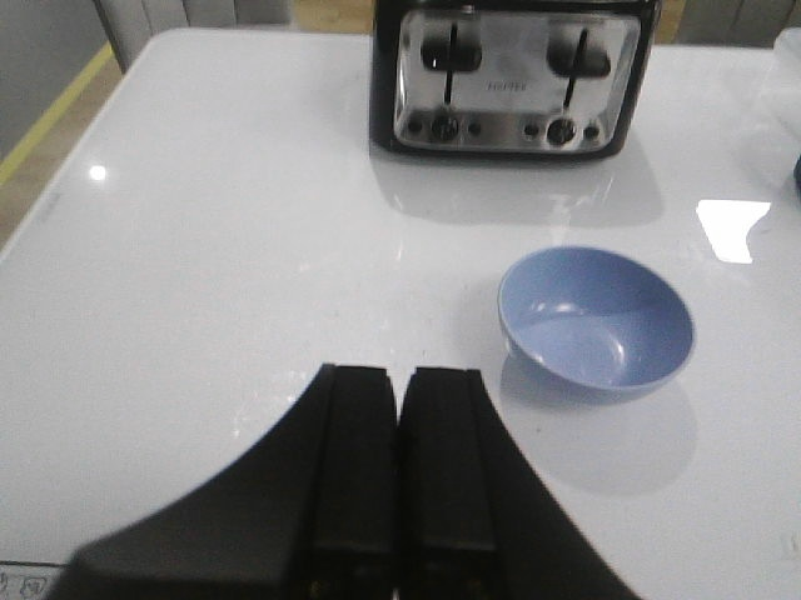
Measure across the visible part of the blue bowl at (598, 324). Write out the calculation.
Physical size ≈ 13.2 cm
Edges: (501, 286), (689, 354)
Size in the image = √((689 - 501)² + (354 - 286)²) = 200 px
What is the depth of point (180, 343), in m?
0.47
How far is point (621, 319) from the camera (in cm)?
47.9
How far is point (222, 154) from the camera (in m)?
0.64
